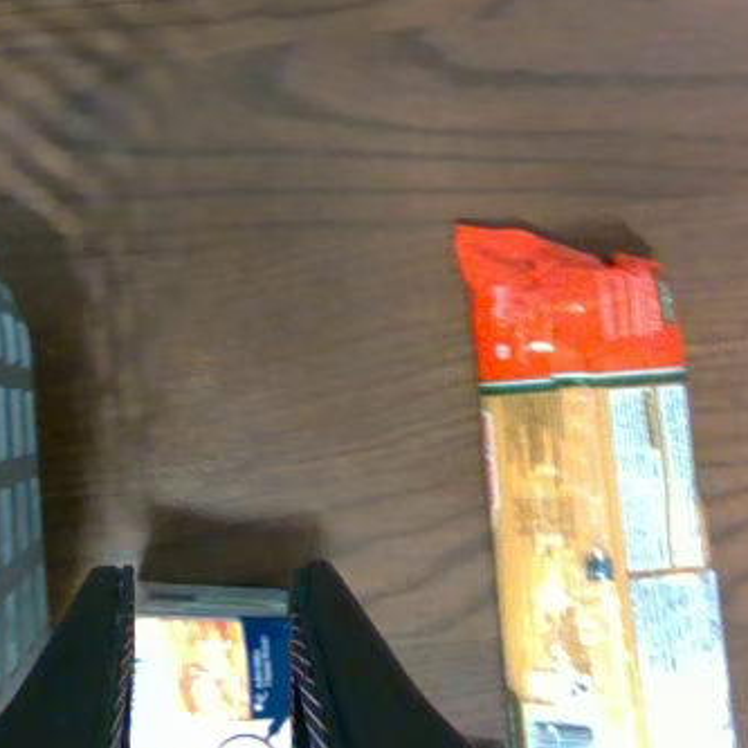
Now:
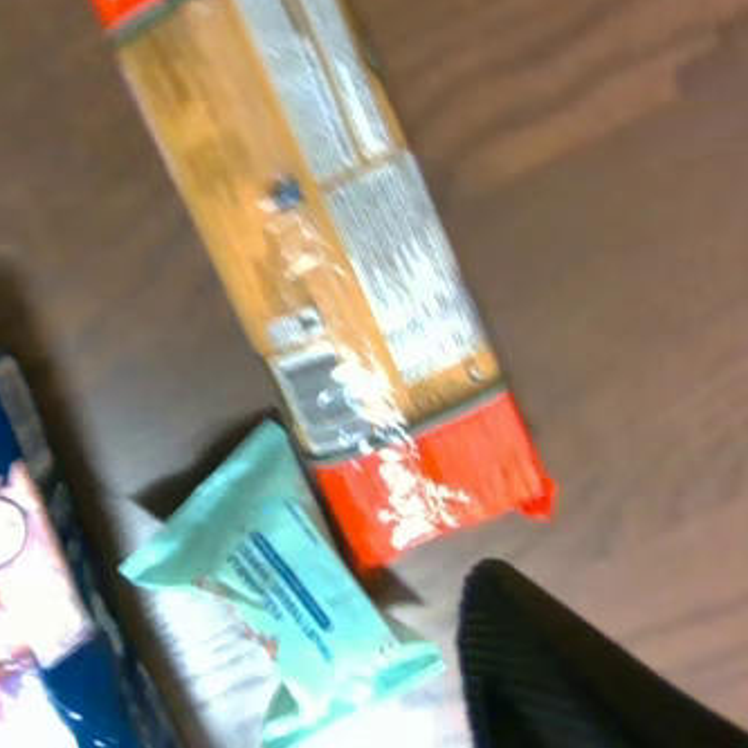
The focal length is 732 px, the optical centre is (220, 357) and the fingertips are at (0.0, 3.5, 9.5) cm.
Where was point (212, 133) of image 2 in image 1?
[551, 494]
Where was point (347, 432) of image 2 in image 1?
out of view
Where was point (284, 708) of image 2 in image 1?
out of view
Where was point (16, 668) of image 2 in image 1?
out of view
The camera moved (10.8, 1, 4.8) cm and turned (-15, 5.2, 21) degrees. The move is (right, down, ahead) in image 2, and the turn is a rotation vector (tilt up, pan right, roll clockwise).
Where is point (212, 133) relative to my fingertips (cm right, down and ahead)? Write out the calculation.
Match in image 1: (551, 494)
Lens distortion: small
Corrected for the turn = (551, 494) rotated by (15, -5.2, -21) degrees = (468, 192)
Disparity in x = 468 - 212 = 256 px
Pixels from centre = 468 - 220 = 248 px
Depth = (focal length * move right - pixels from centre * move ahead) / disparity = (732 * 10.8 - 248 * 4.8) / 256 = (7905.6 - 1190.4) / 256 = 6715.2 / 256 = 26.2 cm
Right of the camera = (x - centre x) * depth / focal length = (212 - 220) * 26.2 / 732 = -0.3 cm
Down from the camera = (y - centre y) * depth / focal length = (133 - 357) * 26.2 / 732 = -8.0 cm
Offset = (right, down, depth) - fingertips = (-0.3, -8.0, 26.2) - (0.0, 3.5, 9.5) = (-0.3, -11.5, 16.7) cm
If I closed now, would that point be between the fingertips? no
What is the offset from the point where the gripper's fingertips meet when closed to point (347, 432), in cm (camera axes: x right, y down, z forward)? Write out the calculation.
Match in image 1: out of view, so can't triangulate
Estimated depth ~ 28.9 cm
Right of the camera = (x - centre x) * depth / focal length = (347 - 220) * 28.9 / 732 = 5.0 cm
Down from the camera = (y - centre y) * depth / focal length = (432 - 357) * 28.9 / 732 = 3.0 cm
Offset = (right, down, depth) - fingertips = (5.0, 3.0, 28.9) - (0.0, 3.5, 9.5) = (5.0, -0.5, 19.4) cm
If I closed now, would that point be between the fingertips? no
